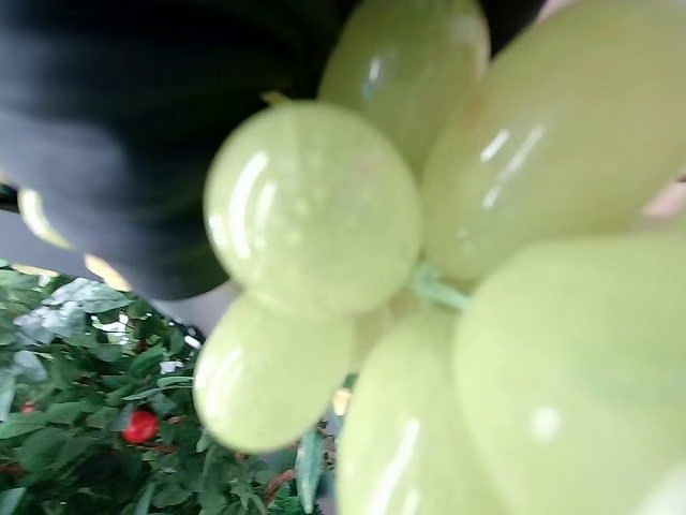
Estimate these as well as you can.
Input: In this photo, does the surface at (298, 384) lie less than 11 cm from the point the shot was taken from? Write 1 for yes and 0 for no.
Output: 1
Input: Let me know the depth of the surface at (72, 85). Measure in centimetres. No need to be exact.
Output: 4 cm.
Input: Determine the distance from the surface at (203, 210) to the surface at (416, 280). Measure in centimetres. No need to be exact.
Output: 4 cm.
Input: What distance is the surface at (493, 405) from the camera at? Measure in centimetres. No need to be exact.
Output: 5 cm.
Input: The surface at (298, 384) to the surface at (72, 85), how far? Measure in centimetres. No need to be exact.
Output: 6 cm.
